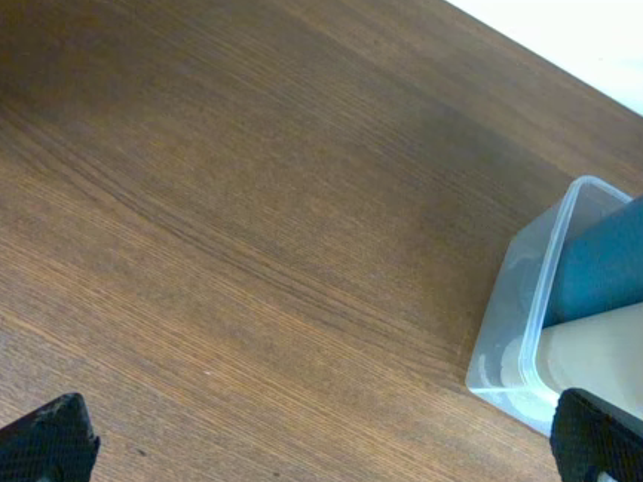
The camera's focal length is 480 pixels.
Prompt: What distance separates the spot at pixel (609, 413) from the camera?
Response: About 7.9 centimeters

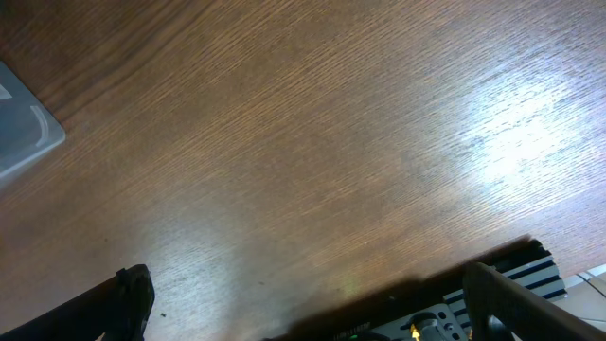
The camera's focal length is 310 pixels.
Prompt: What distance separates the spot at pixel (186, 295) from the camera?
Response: About 34.3 centimeters

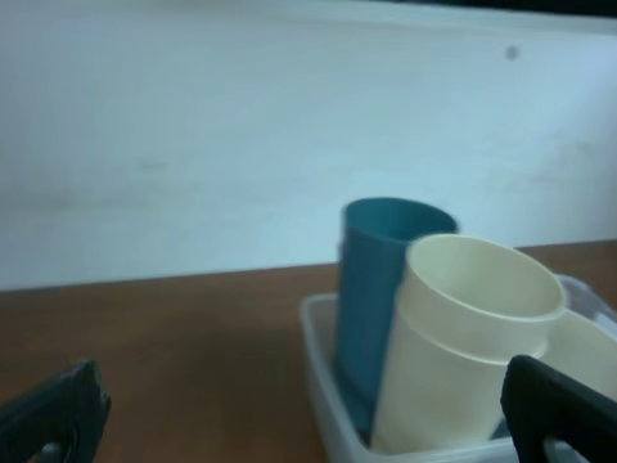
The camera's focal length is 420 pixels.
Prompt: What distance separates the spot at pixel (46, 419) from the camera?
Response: About 7.4 centimeters

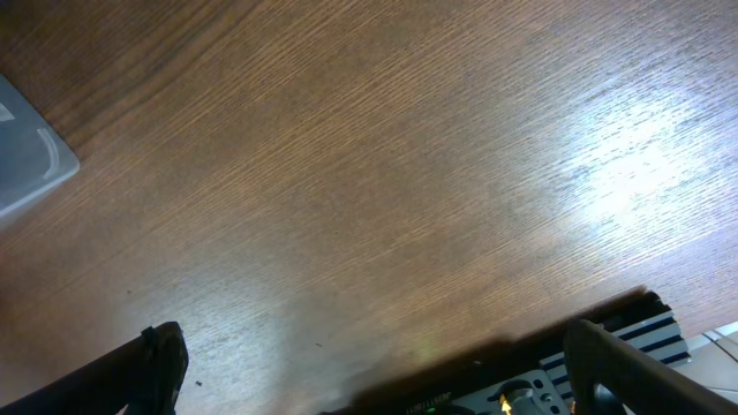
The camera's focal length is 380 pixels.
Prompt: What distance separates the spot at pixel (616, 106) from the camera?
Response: About 23.1 centimeters

